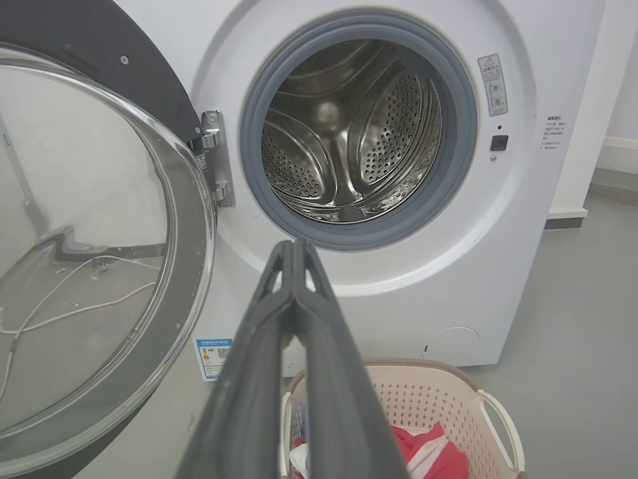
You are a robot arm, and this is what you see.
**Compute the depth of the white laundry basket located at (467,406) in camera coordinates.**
20.3 in

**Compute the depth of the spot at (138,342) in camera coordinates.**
13.1 in

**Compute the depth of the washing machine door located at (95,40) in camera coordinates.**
10.0 in

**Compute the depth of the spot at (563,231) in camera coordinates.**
47.9 in

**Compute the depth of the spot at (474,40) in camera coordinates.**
16.3 in

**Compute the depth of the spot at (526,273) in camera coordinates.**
22.6 in

